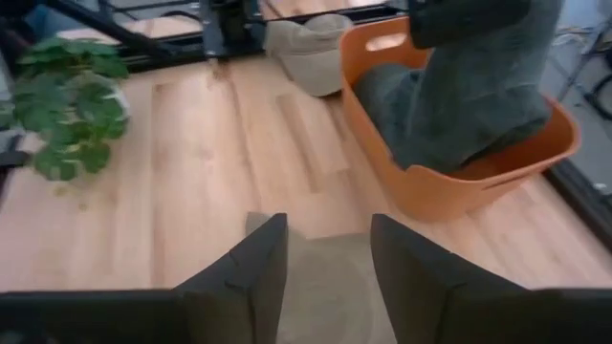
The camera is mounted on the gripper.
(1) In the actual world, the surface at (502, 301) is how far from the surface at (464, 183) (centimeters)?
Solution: 28.4 centimetres
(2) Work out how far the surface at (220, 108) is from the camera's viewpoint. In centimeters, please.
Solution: 51.0 centimetres
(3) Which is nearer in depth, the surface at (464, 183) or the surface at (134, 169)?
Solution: the surface at (464, 183)
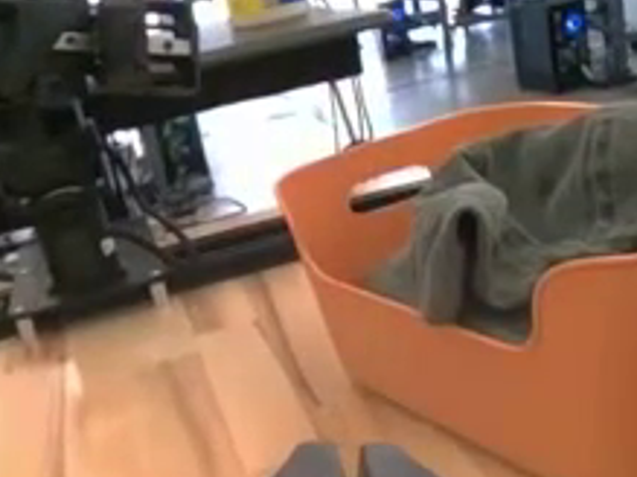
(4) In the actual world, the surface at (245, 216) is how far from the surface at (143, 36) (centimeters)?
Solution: 35.3 centimetres
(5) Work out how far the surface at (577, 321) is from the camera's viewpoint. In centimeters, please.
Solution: 35.2 centimetres
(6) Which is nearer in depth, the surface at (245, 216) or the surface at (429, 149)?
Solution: the surface at (429, 149)
